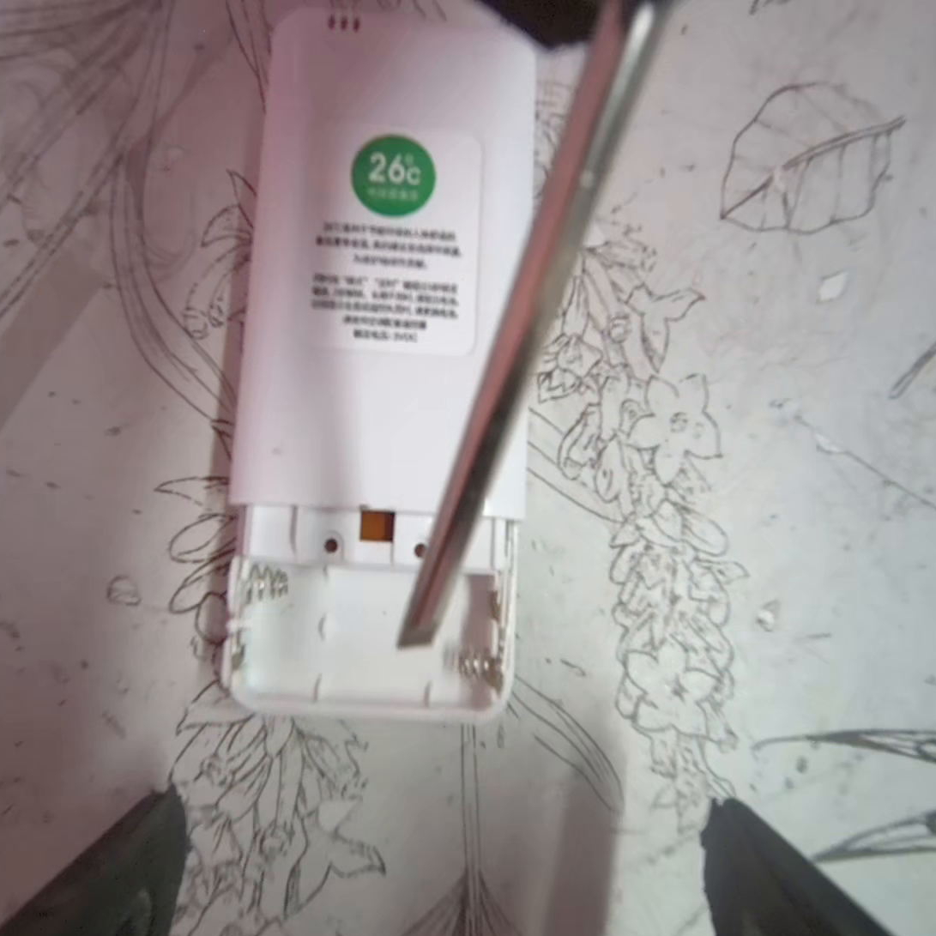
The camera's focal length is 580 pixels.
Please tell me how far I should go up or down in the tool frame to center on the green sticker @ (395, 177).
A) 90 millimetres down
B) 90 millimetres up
B)
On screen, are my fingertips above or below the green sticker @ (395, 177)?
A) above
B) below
B)
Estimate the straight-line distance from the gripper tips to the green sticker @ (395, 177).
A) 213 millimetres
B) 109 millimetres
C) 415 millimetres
B)
